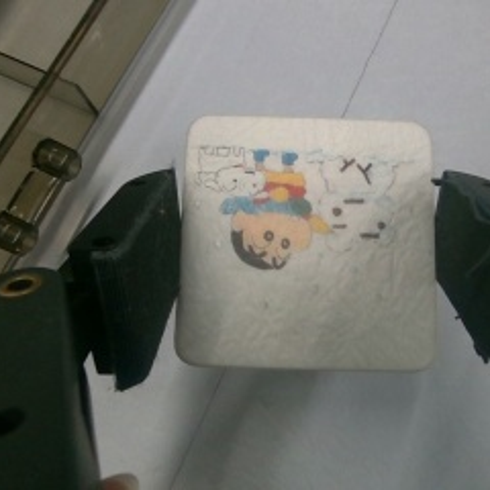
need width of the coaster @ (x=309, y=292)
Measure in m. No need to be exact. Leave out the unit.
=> 0.06
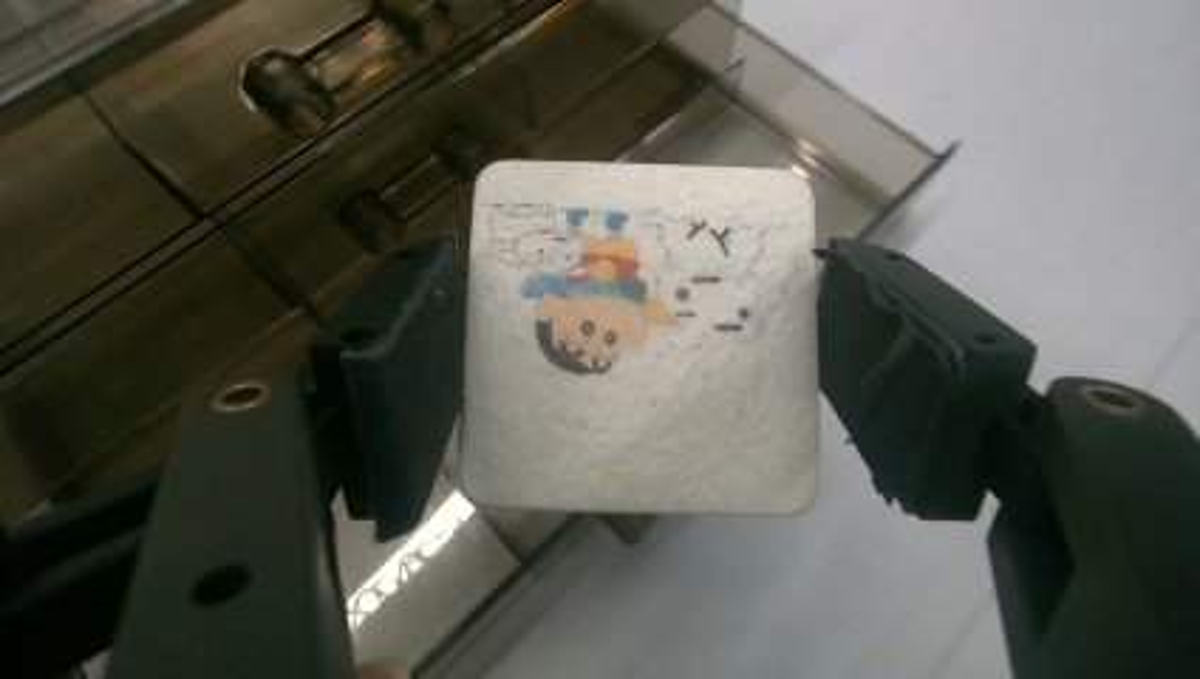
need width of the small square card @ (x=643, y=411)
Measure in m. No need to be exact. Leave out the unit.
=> 0.06
